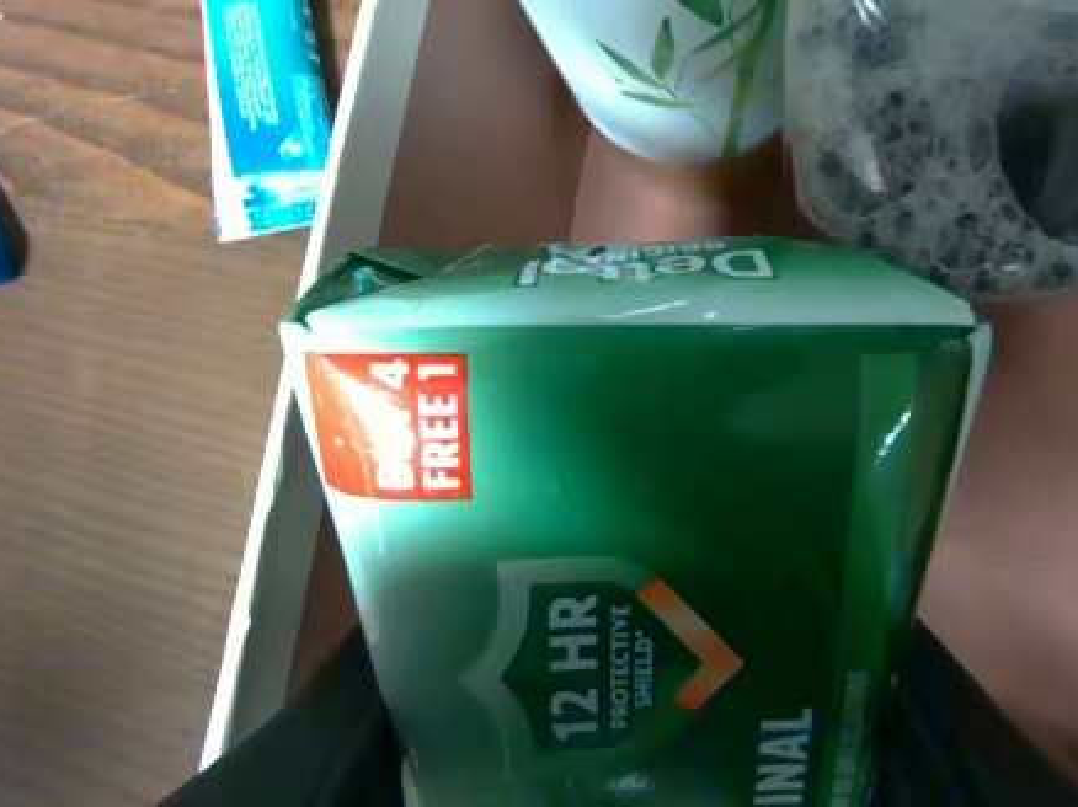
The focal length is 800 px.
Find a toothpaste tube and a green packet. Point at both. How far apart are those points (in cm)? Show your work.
Toothpaste tube: pixel (264, 60), depth ≈ 18.4 cm
Green packet: pixel (636, 429), depth ≈ 6.2 cm
Offset across the image ≈ 11.6 cm
Depth offset = 18.4 − 6.2 = 12.2 cm
Straight-line distance = √(offset across the image² + depth offset²) = √(11.6² + 12.2²) = 16.8 cm
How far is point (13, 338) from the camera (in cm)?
20.5
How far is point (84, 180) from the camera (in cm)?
20.7
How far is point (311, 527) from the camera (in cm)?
9.2
